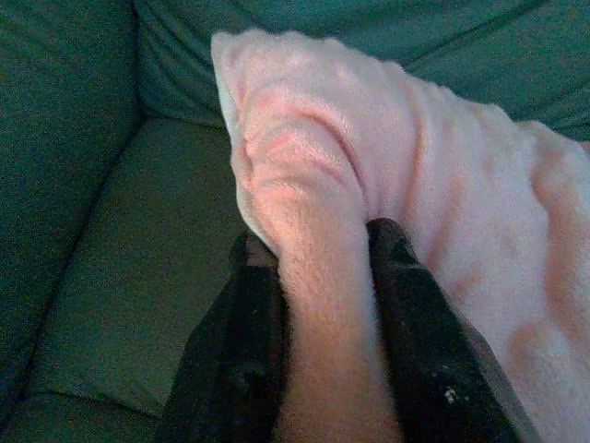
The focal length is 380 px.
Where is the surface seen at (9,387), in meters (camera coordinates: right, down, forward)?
(-0.174, 0.099, 0.223)

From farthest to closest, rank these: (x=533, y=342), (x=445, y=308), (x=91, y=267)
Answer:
1. (x=91, y=267)
2. (x=533, y=342)
3. (x=445, y=308)

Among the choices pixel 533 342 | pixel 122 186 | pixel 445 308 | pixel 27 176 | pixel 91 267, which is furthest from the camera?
pixel 122 186

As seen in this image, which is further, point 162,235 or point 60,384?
point 162,235

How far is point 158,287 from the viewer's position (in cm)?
27.0

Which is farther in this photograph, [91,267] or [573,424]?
[91,267]

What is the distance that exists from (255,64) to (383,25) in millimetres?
222

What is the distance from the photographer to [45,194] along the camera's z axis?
0.25 meters

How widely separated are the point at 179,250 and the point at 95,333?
0.08m

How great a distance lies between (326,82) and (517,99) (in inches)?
12.18

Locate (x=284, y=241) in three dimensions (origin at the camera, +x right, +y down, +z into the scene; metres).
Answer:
(-0.003, 0.004, 0.075)

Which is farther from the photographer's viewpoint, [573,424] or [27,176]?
[27,176]

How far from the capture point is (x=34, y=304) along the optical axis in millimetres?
241

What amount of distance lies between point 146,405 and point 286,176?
0.22 meters

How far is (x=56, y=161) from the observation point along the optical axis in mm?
256

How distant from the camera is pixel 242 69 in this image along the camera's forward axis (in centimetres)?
12.6

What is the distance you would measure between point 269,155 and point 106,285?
0.23 m

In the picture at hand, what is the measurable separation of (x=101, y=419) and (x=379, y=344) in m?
0.23

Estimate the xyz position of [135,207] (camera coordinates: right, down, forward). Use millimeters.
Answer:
(-134, -12, 306)

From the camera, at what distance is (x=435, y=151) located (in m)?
0.12

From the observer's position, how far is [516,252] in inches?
4.07

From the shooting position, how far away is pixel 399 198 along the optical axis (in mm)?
106

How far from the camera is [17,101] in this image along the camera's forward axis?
0.23 meters
